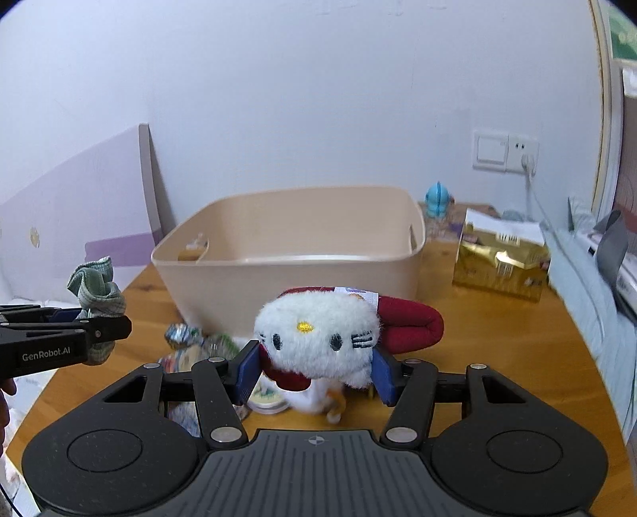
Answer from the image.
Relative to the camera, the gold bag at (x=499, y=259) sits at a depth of 32.5 centimetres.
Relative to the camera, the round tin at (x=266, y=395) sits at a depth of 25.4 centimetres.
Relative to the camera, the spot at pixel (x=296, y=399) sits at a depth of 23.5 centimetres.
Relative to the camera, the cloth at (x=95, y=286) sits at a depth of 17.2 centimetres.
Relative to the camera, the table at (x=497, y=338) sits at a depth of 29.3 centimetres.
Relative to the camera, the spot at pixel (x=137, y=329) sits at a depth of 38.3 centimetres.
